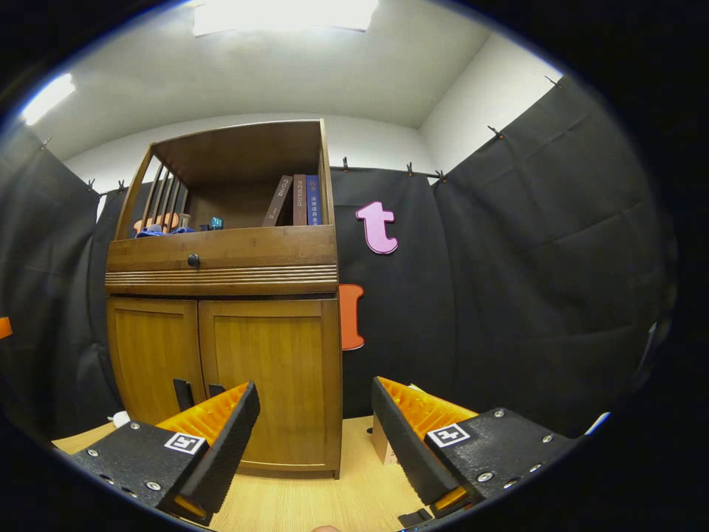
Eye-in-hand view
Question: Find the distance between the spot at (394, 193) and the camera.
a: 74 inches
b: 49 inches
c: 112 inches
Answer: b

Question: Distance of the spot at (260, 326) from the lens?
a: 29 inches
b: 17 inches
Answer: b

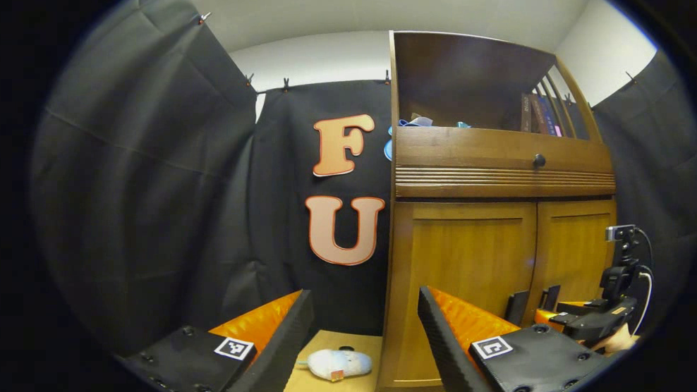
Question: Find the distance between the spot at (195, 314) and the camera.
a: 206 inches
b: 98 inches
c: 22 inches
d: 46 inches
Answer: c

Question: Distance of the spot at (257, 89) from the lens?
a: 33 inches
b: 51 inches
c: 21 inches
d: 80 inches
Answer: b

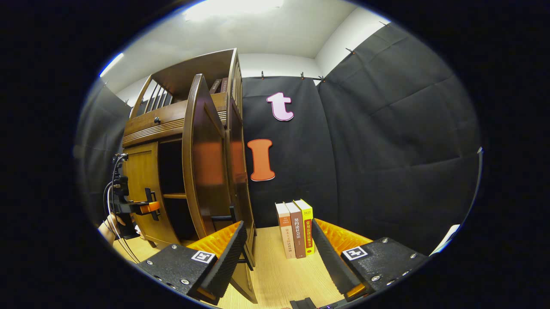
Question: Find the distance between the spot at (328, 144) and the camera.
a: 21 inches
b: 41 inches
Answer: b

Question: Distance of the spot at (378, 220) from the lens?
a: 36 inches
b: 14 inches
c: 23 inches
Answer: c

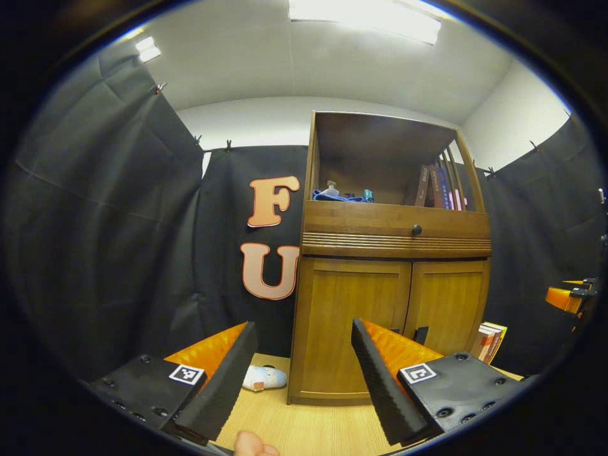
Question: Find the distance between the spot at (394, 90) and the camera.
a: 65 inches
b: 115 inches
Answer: a

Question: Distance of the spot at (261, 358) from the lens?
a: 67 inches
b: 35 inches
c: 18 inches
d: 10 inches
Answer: b

